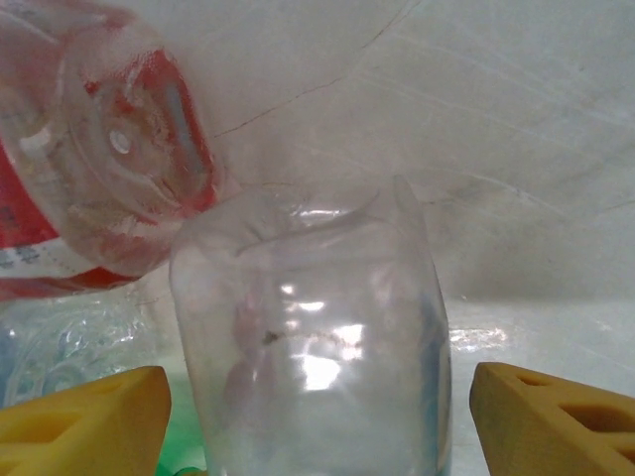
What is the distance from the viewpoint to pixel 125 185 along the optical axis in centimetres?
7.7

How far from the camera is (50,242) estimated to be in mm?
64

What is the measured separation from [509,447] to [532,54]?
0.085 m

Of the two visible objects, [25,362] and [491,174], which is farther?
[25,362]

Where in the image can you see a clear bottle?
(308,337)

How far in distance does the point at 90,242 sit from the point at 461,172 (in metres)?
0.086

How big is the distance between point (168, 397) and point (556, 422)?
81 mm

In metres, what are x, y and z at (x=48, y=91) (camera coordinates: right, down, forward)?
(-0.044, -0.025, 0.065)

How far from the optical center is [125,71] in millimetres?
84

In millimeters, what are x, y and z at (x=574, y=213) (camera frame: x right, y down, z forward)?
(66, -6, 97)

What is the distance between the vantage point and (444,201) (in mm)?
104

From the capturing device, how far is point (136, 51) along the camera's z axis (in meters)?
0.089

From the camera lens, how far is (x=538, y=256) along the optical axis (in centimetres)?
10.3

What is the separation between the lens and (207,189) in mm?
108

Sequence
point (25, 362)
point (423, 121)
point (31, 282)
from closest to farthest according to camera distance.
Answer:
point (31, 282), point (423, 121), point (25, 362)

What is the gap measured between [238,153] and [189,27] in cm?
3.5

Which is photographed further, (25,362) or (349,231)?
(25,362)

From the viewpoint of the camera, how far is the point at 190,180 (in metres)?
0.099
